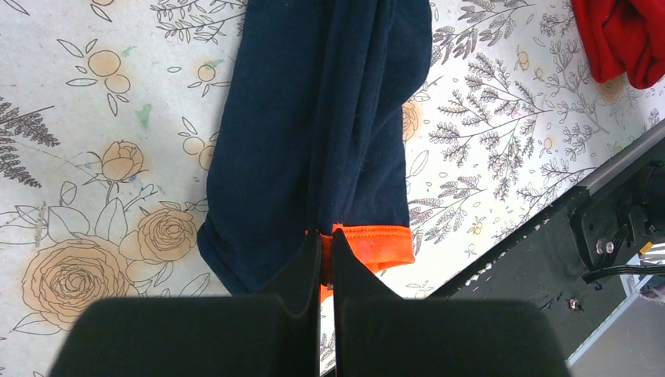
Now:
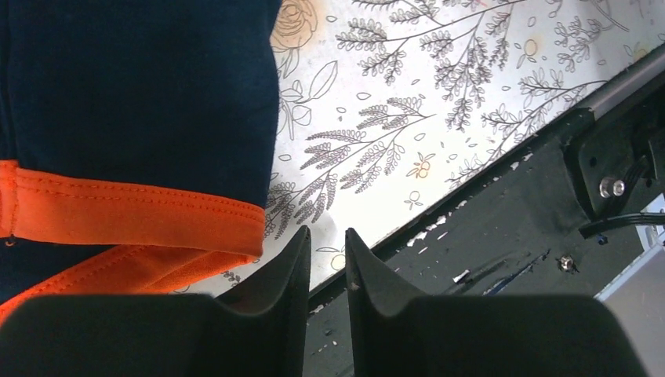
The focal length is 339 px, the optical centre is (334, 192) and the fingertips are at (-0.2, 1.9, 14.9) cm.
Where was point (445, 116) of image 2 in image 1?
[493, 190]
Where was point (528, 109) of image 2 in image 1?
[546, 186]
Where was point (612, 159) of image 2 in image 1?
[603, 225]
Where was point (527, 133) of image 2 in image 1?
[545, 204]
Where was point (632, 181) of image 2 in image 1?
[618, 243]
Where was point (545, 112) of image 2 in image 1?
[557, 189]
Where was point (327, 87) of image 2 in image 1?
[421, 168]
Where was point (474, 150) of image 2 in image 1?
[511, 215]
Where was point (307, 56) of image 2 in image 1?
[410, 146]
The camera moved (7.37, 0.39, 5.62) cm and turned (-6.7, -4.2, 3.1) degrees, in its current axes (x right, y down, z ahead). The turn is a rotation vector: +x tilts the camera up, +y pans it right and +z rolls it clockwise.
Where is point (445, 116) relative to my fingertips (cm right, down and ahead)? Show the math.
Same point in image 1: (493, 190)
Lens distortion: small
Without the rotation = (493, 190) rotated by (6.7, 4.2, -3.1) degrees = (525, 140)
Parallax in x = 525 − 445 = 80 px
Pixels from centre = 525 − 334 = 191 px
Depth = (focal length × move right − pixels from centre × move ahead) / parallax = (339 × 7.37 − 191 × 5.62) / 80 = (2498.43 − 1073.42) / 80 = 1425.01 / 80 = 17.8 cm
Right of the camera = (x − centre x) × depth / focal length = (445 − 334) × 17.8 / 339 = 5.8 cm
Down from the camera = (y − centre y) × depth / focal length = (116 − 192) × 17.8 / 339 = -4.0 cm
Offset = (right, down, depth) − fingertips = (5.8, -4.0, 17.8) − (-0.2, 1.9, 14.9) = (6.0, -5.9, 2.9) cm
Between the fingers? no
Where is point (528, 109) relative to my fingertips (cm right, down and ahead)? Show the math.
Same point in image 1: (546, 186)
Lens distortion: small
Without the rotation = (546, 186) rotated by (6.7, 4.2, -3.1) degrees = (583, 132)
Parallax in x = 583 − 528 = 55 px
Pixels from centre = 583 − 334 = 249 px
Depth = (focal length × move right − pixels from centre × move ahead) / parallax = (339 × 7.37 − 249 × 5.62) / 55 = (2498.43 − 1399.38) / 55 = 1099.05 / 55 = 20.0 cm
Right of the camera ≈ 11.6 cm
Down from the camera ≈ -4.9 cm
Offset = (right, down, depth) − fingertips = (11.6, -4.9, 20.0) − (-0.2, 1.9, 14.9) = (11.8, -6.8, 5.1) cm
Between the fingers? no
